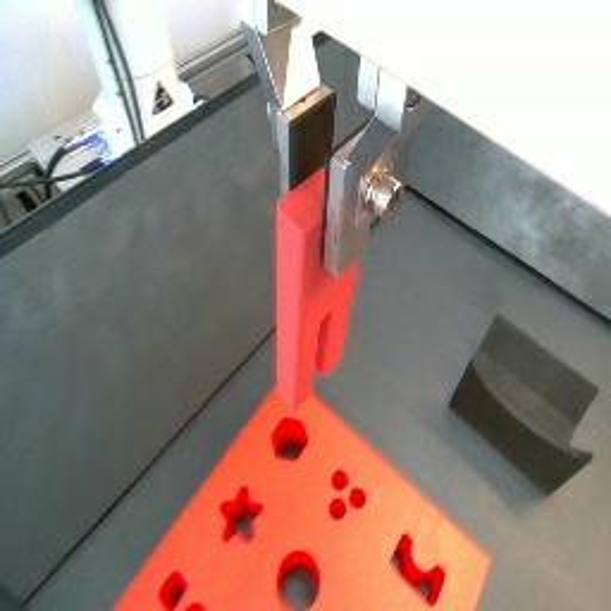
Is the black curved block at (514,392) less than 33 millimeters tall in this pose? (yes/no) no
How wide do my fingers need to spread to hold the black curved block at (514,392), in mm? 110
